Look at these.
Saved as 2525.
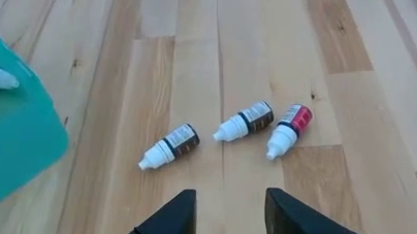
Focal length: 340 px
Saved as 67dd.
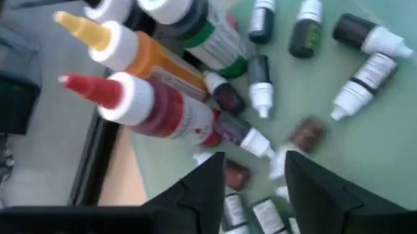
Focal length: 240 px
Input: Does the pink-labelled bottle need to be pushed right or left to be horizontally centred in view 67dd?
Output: Right.
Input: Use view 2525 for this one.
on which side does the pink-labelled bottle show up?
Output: Right.
